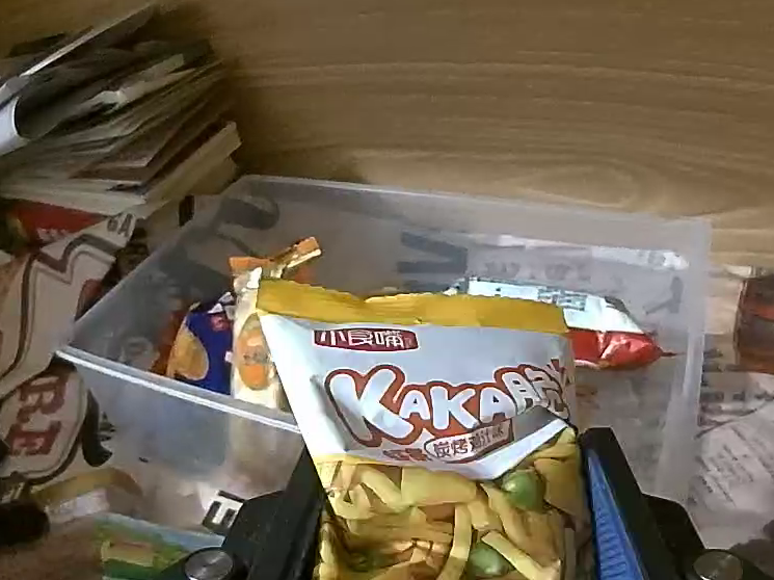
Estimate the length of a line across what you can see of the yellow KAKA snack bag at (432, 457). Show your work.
Real size: about 4.3 cm
Opposite edges: (318, 471), (577, 440)
Apparent size = sqrt((577 - 318)^2 + (471 - 440)^2) = 261 px
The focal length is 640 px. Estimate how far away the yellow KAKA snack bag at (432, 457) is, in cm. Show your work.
Depth = focal length * real size / apparent size = 640 * 4.3 / 261 = 10.5 cm
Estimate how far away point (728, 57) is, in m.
0.288
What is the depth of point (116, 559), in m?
0.173
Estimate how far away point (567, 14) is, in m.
0.302
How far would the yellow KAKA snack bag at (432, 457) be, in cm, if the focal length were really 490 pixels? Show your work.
Depth = focal length * real size / apparent size = 490 * 4.3 / 261 = 8.1 cm
